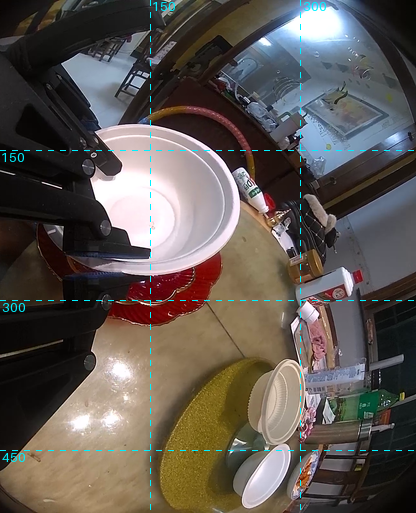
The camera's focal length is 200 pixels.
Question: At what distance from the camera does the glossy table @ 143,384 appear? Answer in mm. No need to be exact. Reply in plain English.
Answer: Along the camera's viewing axis, the glossy table @ 143,384 is 189 mm out.

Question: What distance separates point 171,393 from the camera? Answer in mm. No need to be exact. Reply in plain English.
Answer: The range from the camera to point 171,393 is 204 mm.

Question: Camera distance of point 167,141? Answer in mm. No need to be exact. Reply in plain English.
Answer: By my estimate, point 167,141 is 163 mm from the camera.

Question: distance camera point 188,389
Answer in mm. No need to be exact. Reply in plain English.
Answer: Relative to the camera, point 188,389 sits at a depth of 220 mm.

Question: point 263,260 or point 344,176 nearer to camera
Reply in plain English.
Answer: For point 263,260 versus point 344,176, closer to the camera is point 263,260.

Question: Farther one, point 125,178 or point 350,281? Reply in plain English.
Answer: Comparing how far point 125,178 and point 350,281 are from the camera, the farther is point 350,281.

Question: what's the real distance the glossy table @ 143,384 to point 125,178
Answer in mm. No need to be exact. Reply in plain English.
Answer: Going straight from the glossy table @ 143,384 to point 125,178 covers 224 mm.

